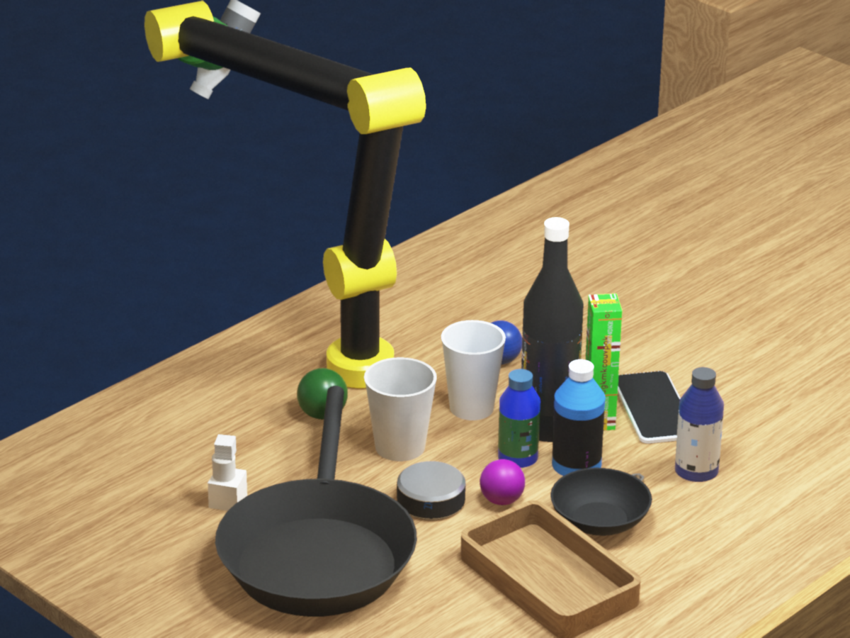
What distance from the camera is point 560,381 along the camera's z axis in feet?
10.528

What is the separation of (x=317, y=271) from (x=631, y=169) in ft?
5.226

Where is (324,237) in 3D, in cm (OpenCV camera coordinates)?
(-22.0, -17.8, 551.3)

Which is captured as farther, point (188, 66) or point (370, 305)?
point (188, 66)

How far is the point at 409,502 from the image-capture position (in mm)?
3101

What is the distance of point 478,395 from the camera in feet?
10.738

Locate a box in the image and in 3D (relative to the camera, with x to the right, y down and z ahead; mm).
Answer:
[605, 349], at (229, 38, 3213)

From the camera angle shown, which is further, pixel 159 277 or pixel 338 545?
pixel 159 277

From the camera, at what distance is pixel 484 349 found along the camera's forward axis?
3.310 metres

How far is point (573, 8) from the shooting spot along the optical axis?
654.9 cm

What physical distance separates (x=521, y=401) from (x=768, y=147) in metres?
0.979

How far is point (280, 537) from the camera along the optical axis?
3068mm

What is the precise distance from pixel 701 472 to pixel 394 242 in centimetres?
238.6

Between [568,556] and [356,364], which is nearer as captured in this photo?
[568,556]

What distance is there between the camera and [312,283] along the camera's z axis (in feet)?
17.532

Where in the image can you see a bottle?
[552, 323]

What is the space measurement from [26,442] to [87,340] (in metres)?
1.908

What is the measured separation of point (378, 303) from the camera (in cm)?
333.0

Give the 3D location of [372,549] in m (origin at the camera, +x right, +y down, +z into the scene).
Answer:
(-0.063, 0.277, 3.050)
